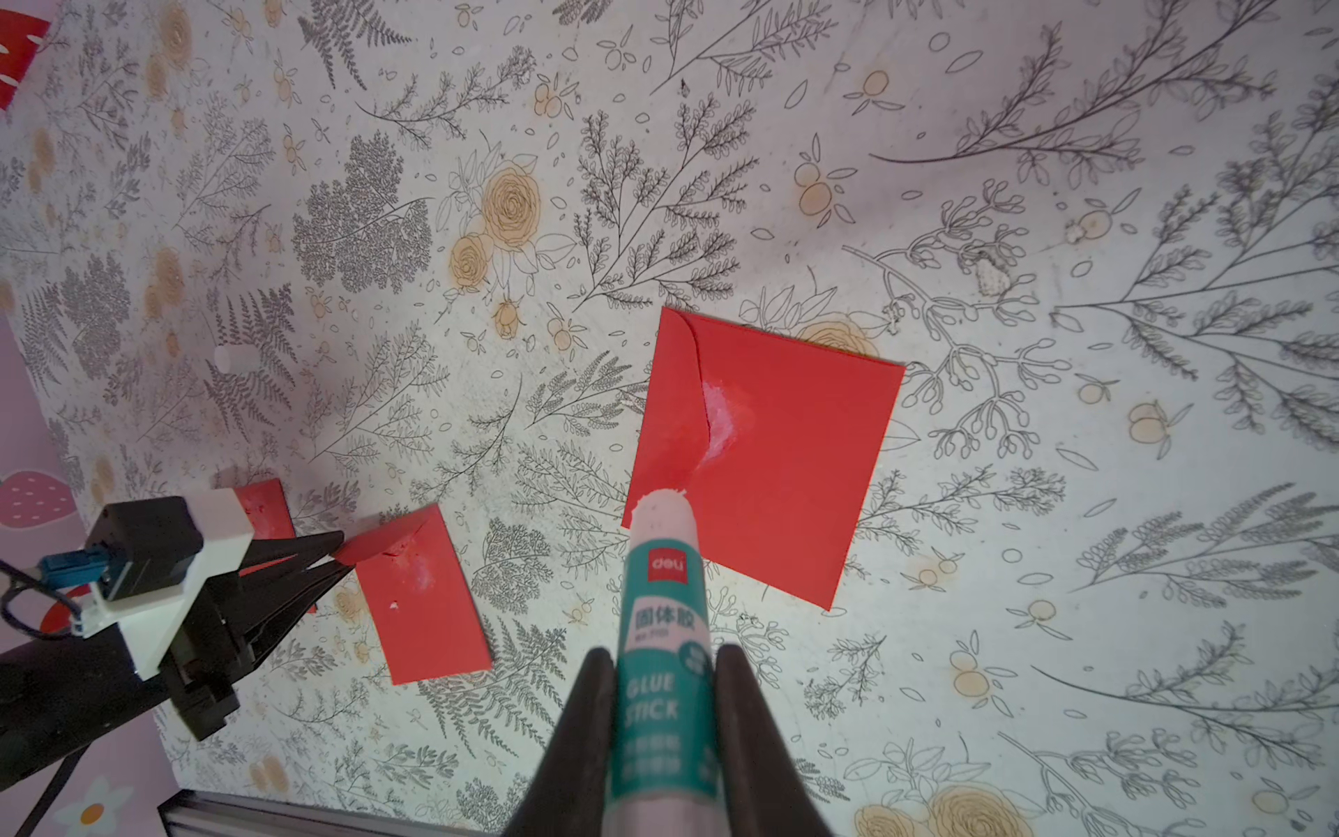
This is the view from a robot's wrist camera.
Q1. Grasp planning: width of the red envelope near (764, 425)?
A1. About 11.0 centimeters.

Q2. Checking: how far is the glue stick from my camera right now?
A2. Estimated at 7.0 centimeters.

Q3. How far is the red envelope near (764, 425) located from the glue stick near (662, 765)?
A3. They're about 16.3 centimeters apart.

